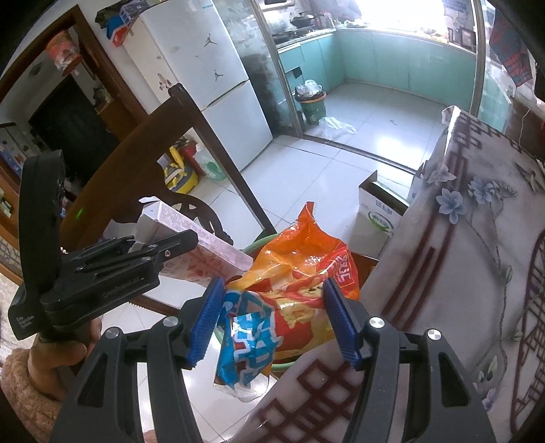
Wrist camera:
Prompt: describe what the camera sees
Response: A black gripper is over a shiny orange and blue packet beside a table with a floral cloth, with a tiled floor and a kitchen area behind.

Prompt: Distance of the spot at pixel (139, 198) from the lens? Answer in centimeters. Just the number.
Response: 33.3

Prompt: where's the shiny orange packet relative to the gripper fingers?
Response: The orange packet is between the two black gripper fingers.

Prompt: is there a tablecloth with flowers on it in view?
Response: Yes, on the right.

